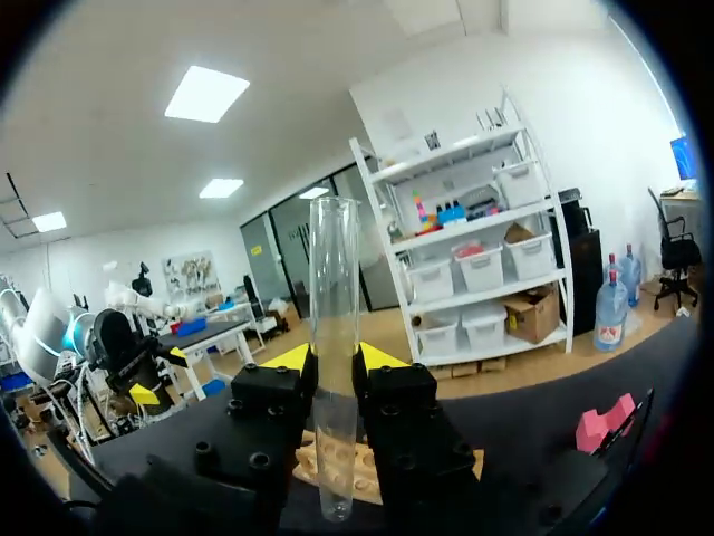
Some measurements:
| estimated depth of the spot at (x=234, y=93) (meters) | 1.45 |
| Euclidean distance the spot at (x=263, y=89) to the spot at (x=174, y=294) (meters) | 4.33 |
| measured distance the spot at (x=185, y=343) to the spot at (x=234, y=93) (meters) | 1.99 |
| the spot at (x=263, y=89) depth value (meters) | 1.70 |
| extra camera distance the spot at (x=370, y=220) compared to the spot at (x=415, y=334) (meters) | 1.97 |
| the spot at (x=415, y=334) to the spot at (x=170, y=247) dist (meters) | 5.12 |
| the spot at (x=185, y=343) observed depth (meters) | 1.34 |
